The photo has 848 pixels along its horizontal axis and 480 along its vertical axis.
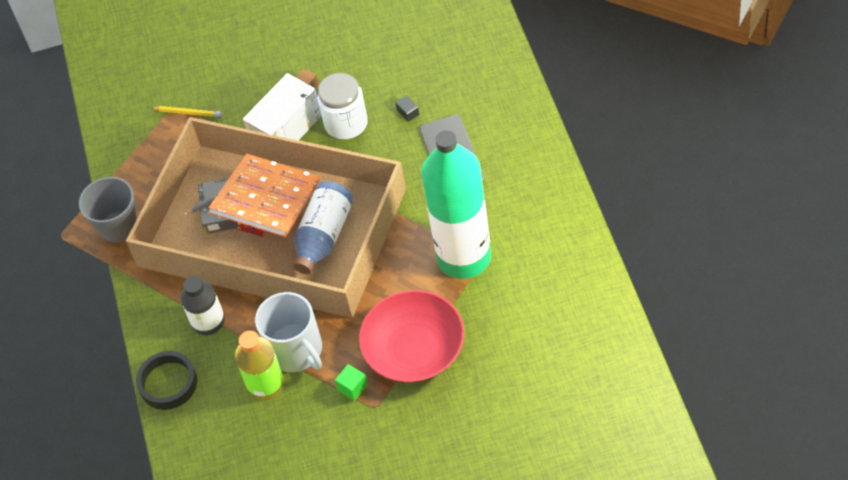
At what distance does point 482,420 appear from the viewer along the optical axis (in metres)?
2.49

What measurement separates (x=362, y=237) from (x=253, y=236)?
18.2 cm

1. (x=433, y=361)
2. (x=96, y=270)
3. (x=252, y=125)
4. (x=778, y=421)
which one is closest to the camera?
(x=433, y=361)

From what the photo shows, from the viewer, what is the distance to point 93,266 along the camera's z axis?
149.36 inches

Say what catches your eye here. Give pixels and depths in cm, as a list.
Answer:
- mug (290, 331): 260.6 cm
- jar (342, 106): 274.2 cm

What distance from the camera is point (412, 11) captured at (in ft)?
9.72

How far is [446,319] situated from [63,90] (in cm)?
186.1

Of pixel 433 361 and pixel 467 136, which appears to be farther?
pixel 467 136

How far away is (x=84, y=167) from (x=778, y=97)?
5.428ft

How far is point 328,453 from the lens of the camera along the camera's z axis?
2.48m

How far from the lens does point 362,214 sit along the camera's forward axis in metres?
2.72

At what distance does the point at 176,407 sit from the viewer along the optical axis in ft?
8.39

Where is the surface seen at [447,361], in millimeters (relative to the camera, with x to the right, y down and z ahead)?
(36, 186, 2526)

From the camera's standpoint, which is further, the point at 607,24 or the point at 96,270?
the point at 607,24

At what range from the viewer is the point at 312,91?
9.147 ft

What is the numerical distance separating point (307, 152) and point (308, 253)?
200 mm

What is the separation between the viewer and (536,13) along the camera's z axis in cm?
408.2

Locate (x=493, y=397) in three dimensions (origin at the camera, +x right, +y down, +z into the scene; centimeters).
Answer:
(10.6, 23.9, 250.8)
